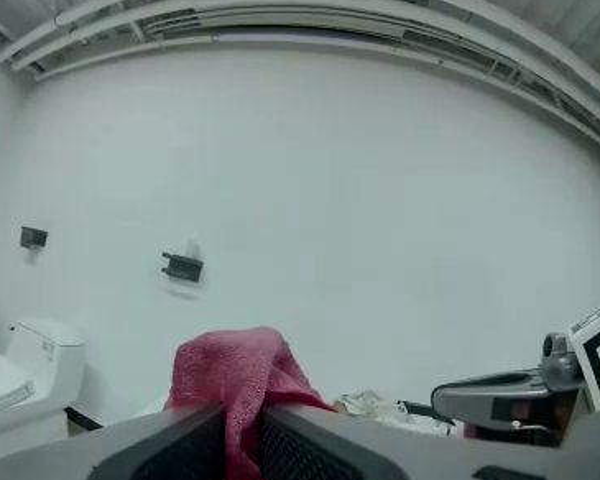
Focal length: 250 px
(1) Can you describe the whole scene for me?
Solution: The view looks along a gripper toward a large plain white wall, with pipes or rails running near the ceiling. Two dark fixtures are mounted on the wall, and a white object stands at the lower left. A reddish-pink cloth is between the gripper's jaws, and some assorted items are at the lower right.
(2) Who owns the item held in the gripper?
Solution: The photo can't show who owns it, so I can't tell.
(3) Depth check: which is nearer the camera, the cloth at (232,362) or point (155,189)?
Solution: the cloth at (232,362)
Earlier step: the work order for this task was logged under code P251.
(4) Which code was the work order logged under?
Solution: The work order was logged under code P251.
